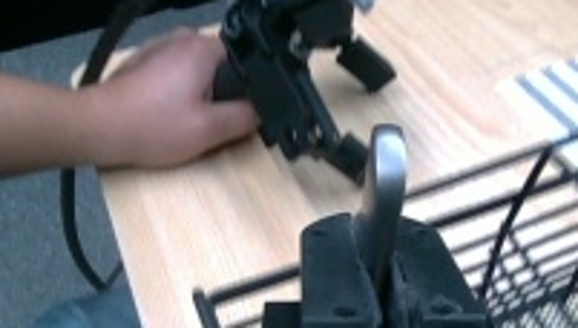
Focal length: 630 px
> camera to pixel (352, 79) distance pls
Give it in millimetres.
470
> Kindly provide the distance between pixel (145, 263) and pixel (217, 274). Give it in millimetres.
44
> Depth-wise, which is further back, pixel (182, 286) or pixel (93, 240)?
pixel (93, 240)
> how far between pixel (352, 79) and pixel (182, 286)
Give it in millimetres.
209
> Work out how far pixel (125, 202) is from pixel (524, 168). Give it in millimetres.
254
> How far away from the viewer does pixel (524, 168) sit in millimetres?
395
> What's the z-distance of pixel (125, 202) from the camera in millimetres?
395
